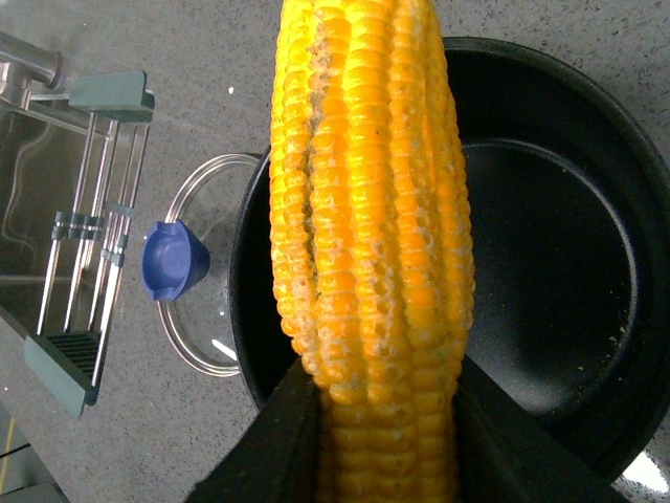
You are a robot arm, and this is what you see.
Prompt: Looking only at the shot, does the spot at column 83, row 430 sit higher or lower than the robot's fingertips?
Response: lower

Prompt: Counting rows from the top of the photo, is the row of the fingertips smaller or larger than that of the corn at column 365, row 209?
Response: larger

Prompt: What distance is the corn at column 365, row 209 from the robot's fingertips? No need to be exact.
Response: 4 centimeters

